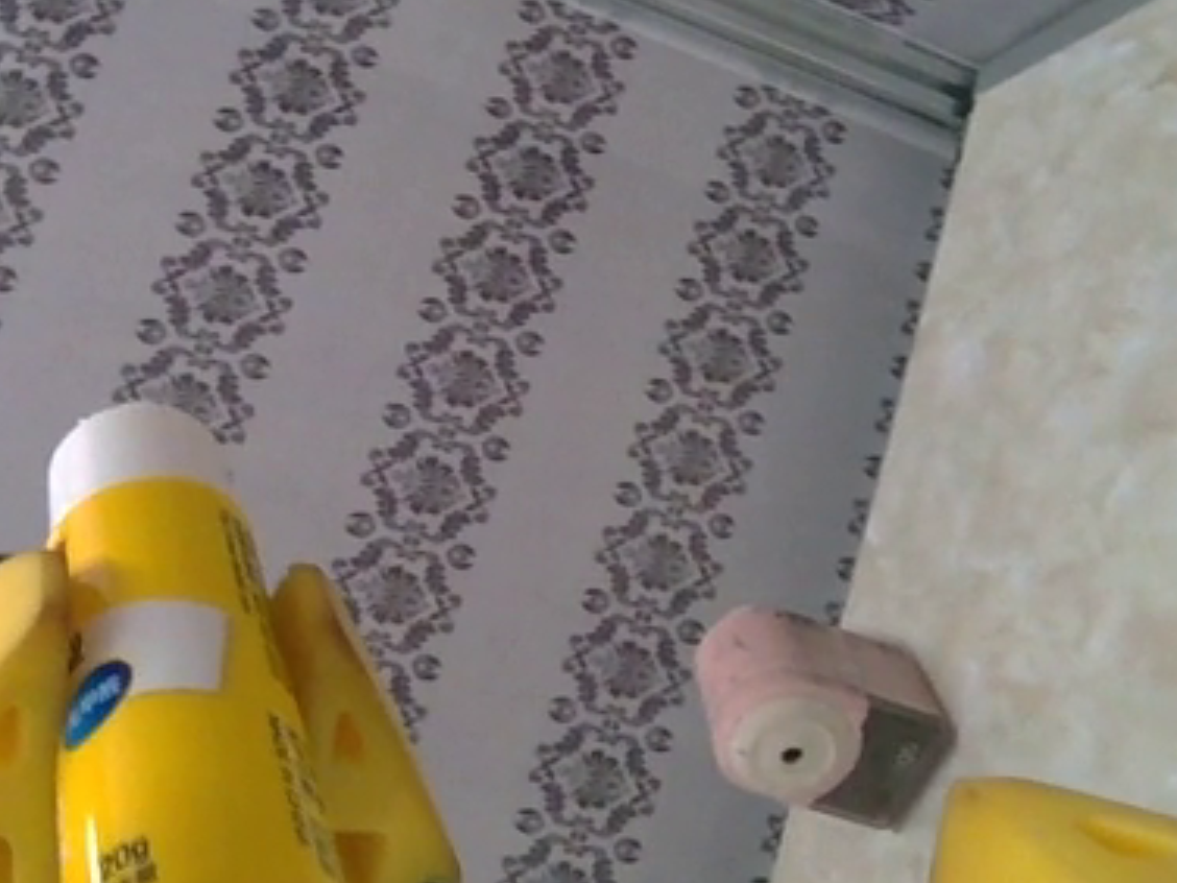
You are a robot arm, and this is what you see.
the pink sharpener near (815,715), width
(in cm)
=> 9.9 centimetres
